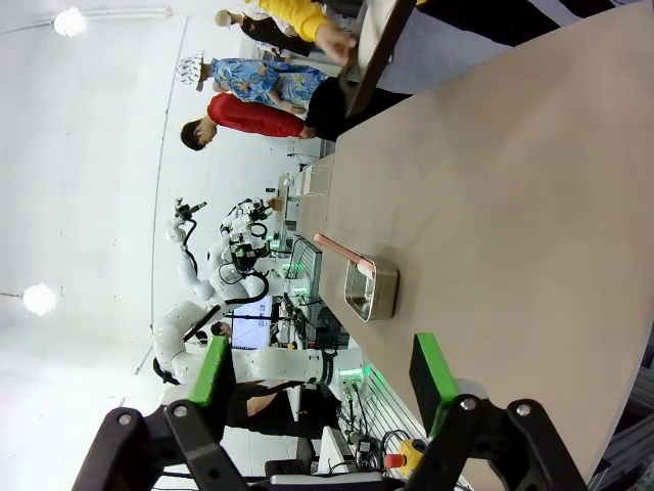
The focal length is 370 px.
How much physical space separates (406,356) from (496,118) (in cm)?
44.5

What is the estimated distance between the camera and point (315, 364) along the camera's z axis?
3.931ft

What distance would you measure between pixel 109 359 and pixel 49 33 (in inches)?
173.90

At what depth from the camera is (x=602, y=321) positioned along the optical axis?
0.279 metres

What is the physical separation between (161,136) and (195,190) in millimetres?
767

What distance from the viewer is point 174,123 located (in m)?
3.824

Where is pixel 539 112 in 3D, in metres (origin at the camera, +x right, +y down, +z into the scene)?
(0.256, -0.170, 0.380)

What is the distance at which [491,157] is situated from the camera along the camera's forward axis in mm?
475

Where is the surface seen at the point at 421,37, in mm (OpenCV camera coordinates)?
(726, -1690, 2529)

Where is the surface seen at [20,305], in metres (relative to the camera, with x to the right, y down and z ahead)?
(-3.972, 0.702, 3.508)

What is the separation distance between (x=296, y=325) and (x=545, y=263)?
7.458 feet

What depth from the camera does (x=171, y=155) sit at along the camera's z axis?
386.3 centimetres

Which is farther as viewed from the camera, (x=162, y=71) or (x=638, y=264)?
(x=162, y=71)

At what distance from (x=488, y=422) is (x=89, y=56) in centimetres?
514.1

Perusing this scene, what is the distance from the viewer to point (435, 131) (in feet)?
2.081

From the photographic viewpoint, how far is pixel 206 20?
375.7 centimetres

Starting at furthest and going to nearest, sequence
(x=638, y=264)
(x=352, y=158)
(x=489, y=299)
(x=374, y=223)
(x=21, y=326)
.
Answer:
(x=21, y=326), (x=352, y=158), (x=374, y=223), (x=489, y=299), (x=638, y=264)

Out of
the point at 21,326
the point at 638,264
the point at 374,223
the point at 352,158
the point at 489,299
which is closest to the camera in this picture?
the point at 638,264

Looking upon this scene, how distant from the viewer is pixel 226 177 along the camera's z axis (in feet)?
13.345

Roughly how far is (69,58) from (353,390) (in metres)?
4.934

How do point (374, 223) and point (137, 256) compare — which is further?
point (137, 256)

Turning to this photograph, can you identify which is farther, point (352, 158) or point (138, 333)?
point (138, 333)

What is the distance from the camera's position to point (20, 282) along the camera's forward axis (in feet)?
11.382
